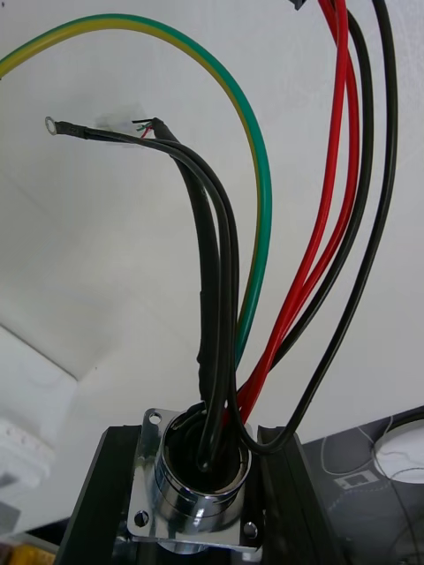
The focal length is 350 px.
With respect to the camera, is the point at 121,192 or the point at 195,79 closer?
the point at 195,79

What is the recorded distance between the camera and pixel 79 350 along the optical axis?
0.333 m

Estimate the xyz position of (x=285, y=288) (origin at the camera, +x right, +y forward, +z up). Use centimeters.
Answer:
(6.4, 28.8, -0.6)

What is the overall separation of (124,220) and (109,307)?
8.5cm

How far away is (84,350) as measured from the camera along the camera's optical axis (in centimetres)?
33.2

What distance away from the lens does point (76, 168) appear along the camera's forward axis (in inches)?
9.47

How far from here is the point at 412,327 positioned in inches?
12.00

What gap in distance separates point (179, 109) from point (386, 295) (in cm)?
21.7

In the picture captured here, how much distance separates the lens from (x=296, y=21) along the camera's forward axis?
193 mm

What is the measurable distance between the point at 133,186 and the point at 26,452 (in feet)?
0.873

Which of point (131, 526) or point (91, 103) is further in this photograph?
point (91, 103)

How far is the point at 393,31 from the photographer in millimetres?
193

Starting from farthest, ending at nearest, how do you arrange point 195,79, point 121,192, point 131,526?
point 121,192 → point 195,79 → point 131,526

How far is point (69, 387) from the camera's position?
0.362m

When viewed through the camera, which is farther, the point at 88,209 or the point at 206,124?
the point at 88,209

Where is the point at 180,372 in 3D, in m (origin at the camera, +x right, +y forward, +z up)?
(-0.028, 0.344, -0.091)

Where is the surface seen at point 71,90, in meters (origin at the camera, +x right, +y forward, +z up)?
(-0.086, 0.215, 0.120)

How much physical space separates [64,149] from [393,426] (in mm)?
429

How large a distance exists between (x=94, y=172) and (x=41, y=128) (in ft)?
0.140

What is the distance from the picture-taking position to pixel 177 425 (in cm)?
9.2

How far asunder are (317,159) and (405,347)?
0.655 ft

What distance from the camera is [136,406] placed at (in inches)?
14.76

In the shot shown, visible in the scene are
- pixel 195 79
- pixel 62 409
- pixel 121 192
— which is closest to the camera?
pixel 195 79
